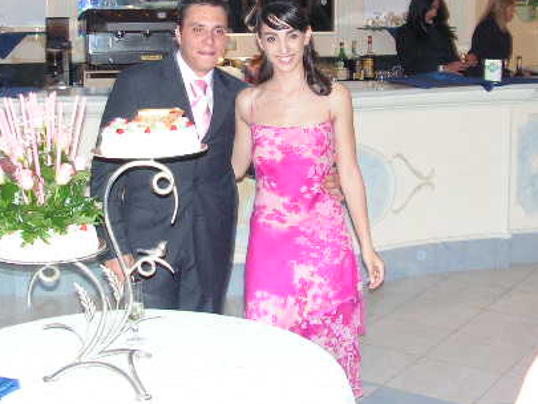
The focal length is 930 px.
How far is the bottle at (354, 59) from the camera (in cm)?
671.3
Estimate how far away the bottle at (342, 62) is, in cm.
671.4
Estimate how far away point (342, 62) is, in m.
6.676
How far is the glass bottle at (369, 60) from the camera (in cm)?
596.3
